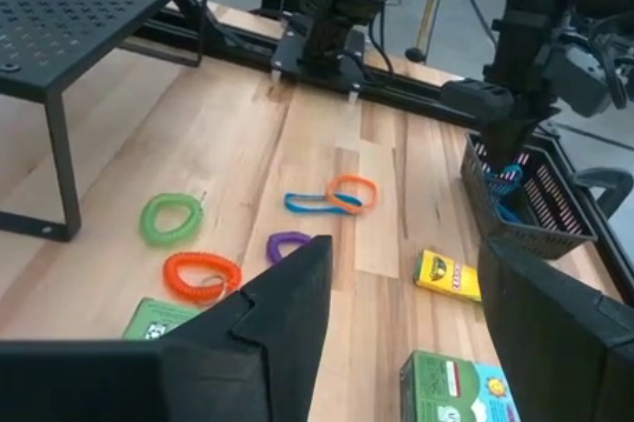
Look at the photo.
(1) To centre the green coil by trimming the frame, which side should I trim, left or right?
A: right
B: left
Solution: A
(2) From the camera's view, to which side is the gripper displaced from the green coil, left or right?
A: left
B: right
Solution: B
